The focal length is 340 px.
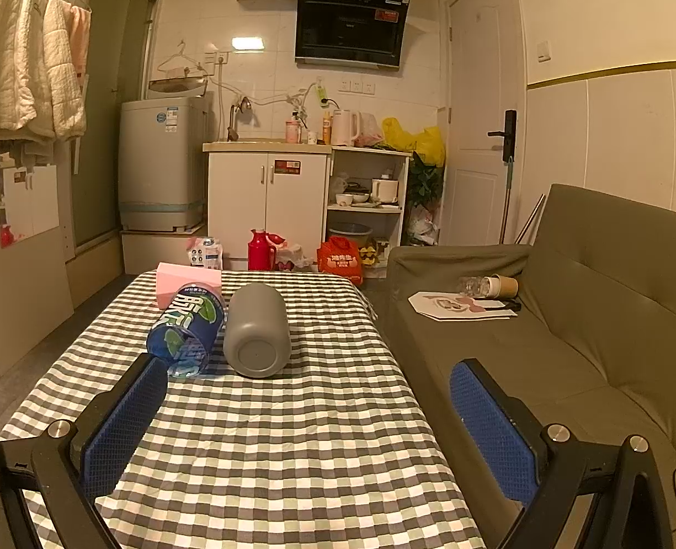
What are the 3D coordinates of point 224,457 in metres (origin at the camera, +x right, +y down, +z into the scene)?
(-0.088, 0.148, 0.235)

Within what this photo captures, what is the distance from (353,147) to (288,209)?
1.826 feet

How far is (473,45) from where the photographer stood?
1.616 m

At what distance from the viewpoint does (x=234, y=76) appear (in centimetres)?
202.2

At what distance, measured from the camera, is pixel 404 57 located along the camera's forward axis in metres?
2.078

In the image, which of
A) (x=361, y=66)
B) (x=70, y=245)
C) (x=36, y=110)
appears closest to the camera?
(x=36, y=110)

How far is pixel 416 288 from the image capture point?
1160 millimetres

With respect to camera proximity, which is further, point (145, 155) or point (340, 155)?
point (340, 155)

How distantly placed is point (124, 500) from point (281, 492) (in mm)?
118

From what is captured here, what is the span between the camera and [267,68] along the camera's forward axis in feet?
6.667

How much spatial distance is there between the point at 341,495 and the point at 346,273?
172.4cm

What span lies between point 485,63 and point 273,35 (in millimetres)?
1453

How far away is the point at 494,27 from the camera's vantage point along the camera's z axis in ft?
4.410

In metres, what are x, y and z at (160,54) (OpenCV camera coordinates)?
(-1.286, -1.632, 1.879)

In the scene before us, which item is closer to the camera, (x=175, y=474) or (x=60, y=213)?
(x=175, y=474)

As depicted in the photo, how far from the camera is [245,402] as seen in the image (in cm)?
30.4

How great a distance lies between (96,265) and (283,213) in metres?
1.156

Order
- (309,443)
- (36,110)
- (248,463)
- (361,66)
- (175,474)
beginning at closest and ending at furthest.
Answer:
(175,474) < (248,463) < (309,443) < (36,110) < (361,66)

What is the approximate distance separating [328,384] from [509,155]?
1.507 meters

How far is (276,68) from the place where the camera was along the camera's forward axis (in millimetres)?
2039

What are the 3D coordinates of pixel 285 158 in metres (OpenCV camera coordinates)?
(-0.301, -0.674, 1.876)

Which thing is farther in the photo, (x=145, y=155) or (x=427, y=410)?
(x=145, y=155)

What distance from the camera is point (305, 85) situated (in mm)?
2103
